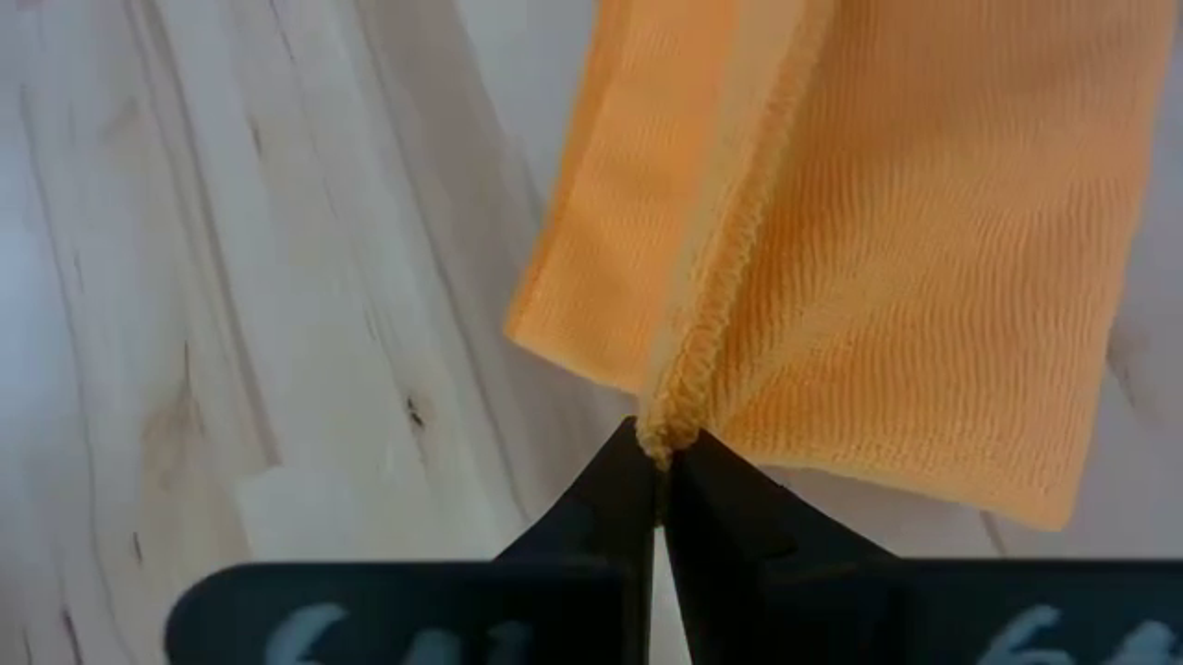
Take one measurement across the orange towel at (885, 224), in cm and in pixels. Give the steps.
Physical span ≈ 14.3 cm
Opposite edges: (563, 167), (1122, 266)
Span in pixels = √((1122 - 563)² + (266 - 167)²) = 568 px
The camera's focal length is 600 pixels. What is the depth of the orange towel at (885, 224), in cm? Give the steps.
Distance = focal length · physical span / span in pixels = 600 · 14.3 / 568 = 15.1 cm
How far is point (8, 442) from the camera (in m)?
0.22
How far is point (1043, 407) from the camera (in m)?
0.13
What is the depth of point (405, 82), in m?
0.20
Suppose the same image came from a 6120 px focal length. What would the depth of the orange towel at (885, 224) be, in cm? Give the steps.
Distance = focal length · physical span / span in pixels = 6120 · 14.3 / 568 = 154.1 cm
